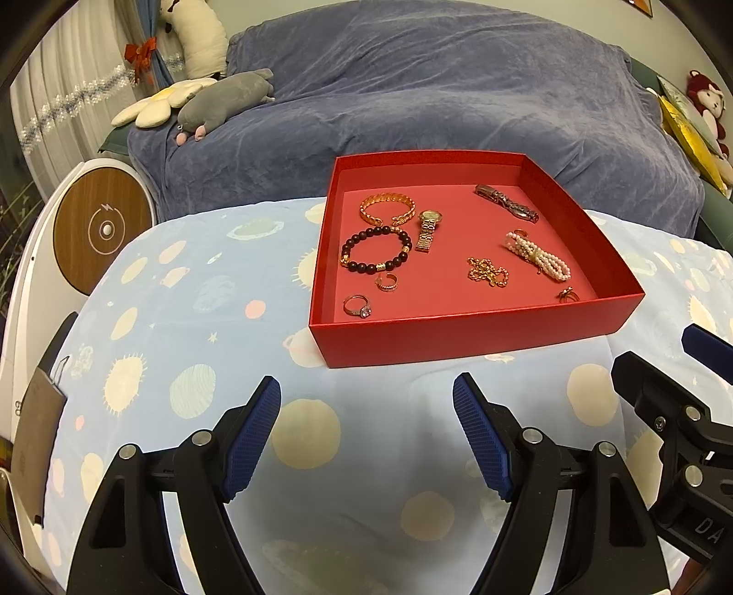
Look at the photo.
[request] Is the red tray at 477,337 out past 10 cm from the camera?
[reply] yep
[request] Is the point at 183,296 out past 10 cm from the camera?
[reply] yep
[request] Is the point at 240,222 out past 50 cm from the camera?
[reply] nope
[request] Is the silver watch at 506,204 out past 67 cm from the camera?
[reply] nope
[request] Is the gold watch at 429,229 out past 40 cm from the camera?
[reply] nope
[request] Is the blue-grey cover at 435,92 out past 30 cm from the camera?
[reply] yep
